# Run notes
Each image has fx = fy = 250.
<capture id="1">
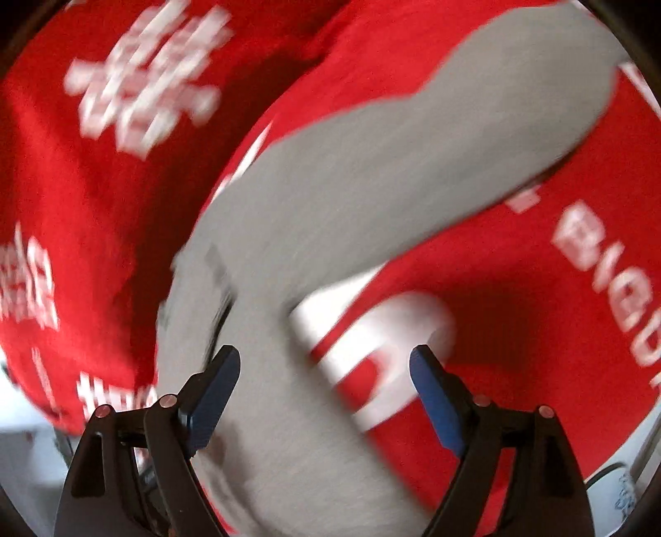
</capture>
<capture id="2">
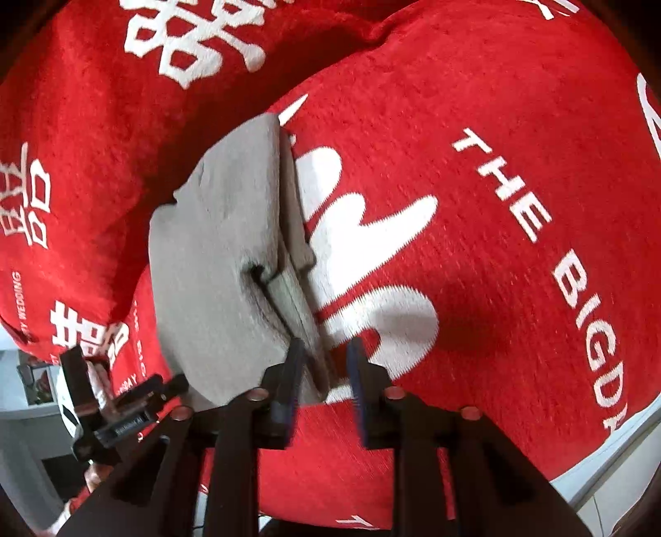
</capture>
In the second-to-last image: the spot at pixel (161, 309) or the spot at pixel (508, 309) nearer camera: spot at pixel (508, 309)
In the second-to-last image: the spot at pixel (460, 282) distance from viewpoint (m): 0.126
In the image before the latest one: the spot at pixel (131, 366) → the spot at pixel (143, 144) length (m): 0.500
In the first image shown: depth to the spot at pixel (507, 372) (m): 0.104
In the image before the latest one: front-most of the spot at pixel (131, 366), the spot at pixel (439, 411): spot at pixel (439, 411)
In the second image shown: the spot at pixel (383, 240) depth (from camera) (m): 0.181
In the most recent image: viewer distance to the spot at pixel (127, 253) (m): 0.359
